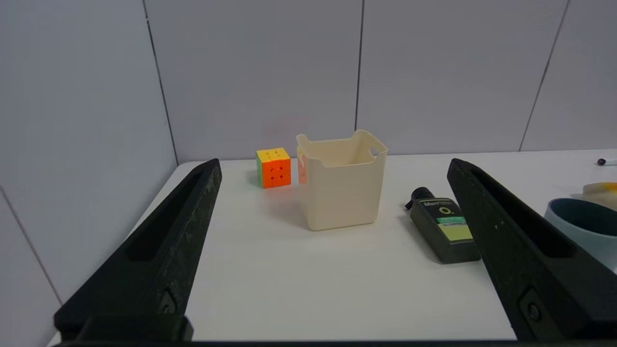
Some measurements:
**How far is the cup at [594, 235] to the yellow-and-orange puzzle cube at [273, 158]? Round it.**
18 in

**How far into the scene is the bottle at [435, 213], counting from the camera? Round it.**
17 in

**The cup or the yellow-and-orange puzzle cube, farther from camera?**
The yellow-and-orange puzzle cube

